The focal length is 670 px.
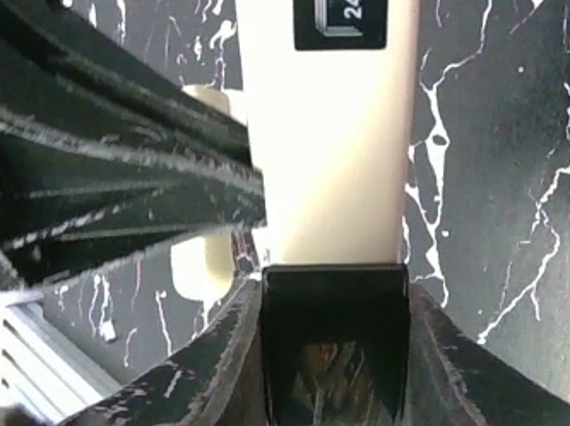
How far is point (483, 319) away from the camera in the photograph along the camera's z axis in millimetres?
257

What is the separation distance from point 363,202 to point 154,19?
32.7cm

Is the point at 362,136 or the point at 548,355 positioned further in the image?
the point at 548,355

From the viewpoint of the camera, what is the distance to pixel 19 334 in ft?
1.992

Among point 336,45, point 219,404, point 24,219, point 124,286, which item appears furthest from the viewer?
point 124,286

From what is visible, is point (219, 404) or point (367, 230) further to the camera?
point (367, 230)

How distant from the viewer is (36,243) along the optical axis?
0.187 meters

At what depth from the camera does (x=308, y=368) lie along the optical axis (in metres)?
0.123

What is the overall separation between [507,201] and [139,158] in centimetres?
14.3

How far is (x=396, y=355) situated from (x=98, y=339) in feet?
1.420

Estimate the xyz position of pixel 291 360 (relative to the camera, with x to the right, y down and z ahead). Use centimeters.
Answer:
(0.1, 2.2, 10.0)

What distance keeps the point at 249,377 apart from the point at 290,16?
5.4 cm

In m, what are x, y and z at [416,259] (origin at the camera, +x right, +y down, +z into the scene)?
(0.056, 0.020, 0.279)

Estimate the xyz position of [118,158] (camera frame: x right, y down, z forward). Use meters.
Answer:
(-0.039, -0.013, 0.164)

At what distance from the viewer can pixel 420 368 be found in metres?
0.094

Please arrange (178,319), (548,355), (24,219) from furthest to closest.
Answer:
(178,319) > (548,355) > (24,219)

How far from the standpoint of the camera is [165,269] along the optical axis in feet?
1.396

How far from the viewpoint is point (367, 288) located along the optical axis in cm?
12.4

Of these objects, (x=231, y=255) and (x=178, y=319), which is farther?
(x=178, y=319)

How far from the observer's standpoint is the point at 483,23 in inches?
9.74

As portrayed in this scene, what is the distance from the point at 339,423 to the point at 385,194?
44 mm

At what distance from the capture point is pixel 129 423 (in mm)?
76

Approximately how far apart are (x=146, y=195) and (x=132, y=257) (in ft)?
0.084
